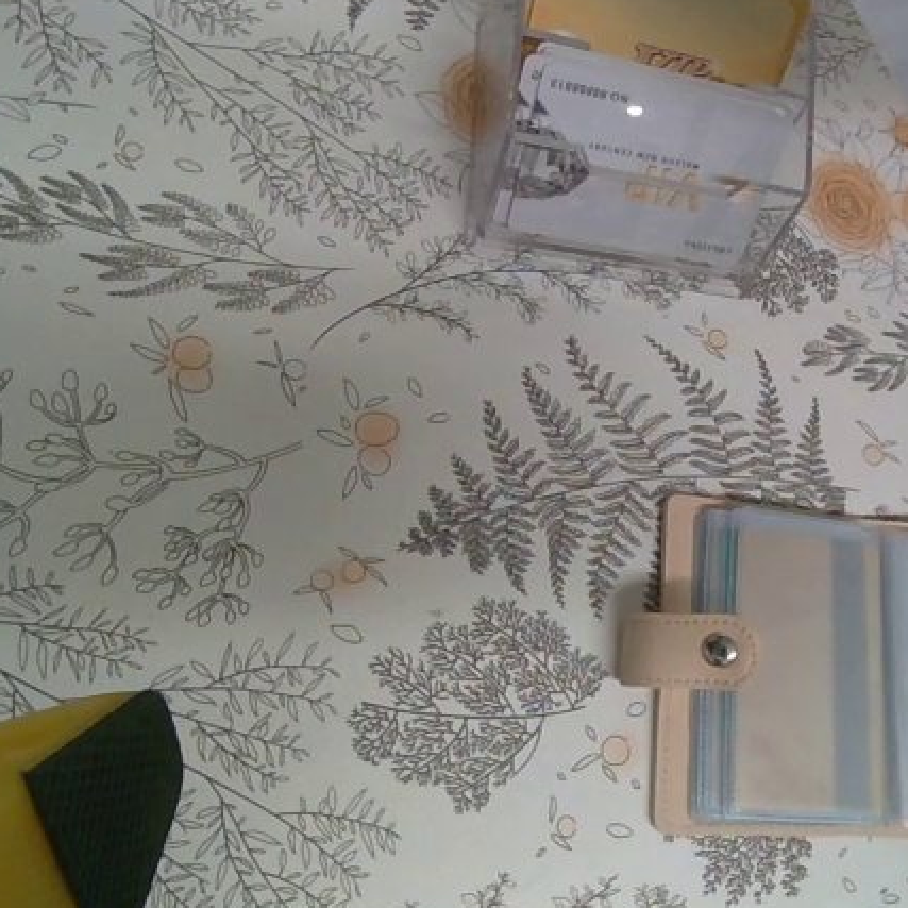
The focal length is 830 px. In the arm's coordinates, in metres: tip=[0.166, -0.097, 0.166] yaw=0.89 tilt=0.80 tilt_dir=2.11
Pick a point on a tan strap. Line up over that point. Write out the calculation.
Tan strap: at (670, 651)
Where the gripper would land: (396, 694)
Offset right in the picture ≈ 0.075 m
Offset up in the picture ≈ 0.011 m
Picture right, in the arm's axes = (cos(yaw), sin(yaw)) = (cos(0.89), sin(0.89)) = (0.629, 0.777)
Picture up, in the arm's axes = (-sin(yaw), cos(yaw)) = (-0.777, 0.629)
Move = offset right · picture right + offset up · picture up = 0.075 · (0.629, 0.777) + 0.011 · (-0.777, 0.629) = (0.039, 0.065) m
New position = tip + move = (0.166, -0.097) + (0.039, 0.065) = (0.205, -0.032) m
Length of the move = √(0.039² + 0.065²) = 0.076 m
Lined up before the move (within 0.02 m)? 0.076 ≥ 0.02, so no
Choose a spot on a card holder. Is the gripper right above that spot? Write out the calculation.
Card holder: at (879, 630)
Where the gripper would land: (396, 694)
Offset right in the picture ≈ 0.157 m
Offset up in the picture ≈ 0.016 m
Picture right, in the arm's axes = (cos(yaw), sin(yaw)) = (cos(0.89), sin(0.89)) = (0.629, 0.777)
Picture up, in the arm's axes = (-sin(yaw), cos(yaw)) = (-0.777, 0.629)
Move = offset right · picture right + offset up · picture up = 0.157 · (0.629, 0.777) + 0.016 · (-0.777, 0.629) = (0.086, 0.132) m
New position = tip + move = (0.166, -0.097) + (0.086, 0.132) = (0.252, 0.035) m
Length of the move = √(0.086² + 0.132²) = 0.158 m
Lined up (within 0.02 m)? 0.158 ≥ 0.02, so no
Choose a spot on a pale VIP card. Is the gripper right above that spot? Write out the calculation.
Pale VIP card: at (656, 126)
Where the gripper would land: (396, 694)
Offset right in the picture ≈ 0.068 m
Offset up in the picture ≈ 0.170 m
Picture right, in the arm's axes = (cos(yaw), sin(yaw)) = (cos(0.89), sin(0.89)) = (0.629, 0.777)
Picture up, in the arm's axes = (-sin(yaw), cos(yaw)) = (-0.777, 0.629)
Move = offset right · picture right + offset up · picture up = 0.068 · (0.629, 0.777) + 0.170 · (-0.777, 0.629) = (-0.089, 0.160) m
New position = tip + move = (0.166, -0.097) + (-0.089, 0.160) = (0.077, 0.063) m
Length of the move = √((-0.089)² + 0.160²) = 0.183 m
Lined up (within 0.02 m)? 0.183 ≥ 0.02, so no
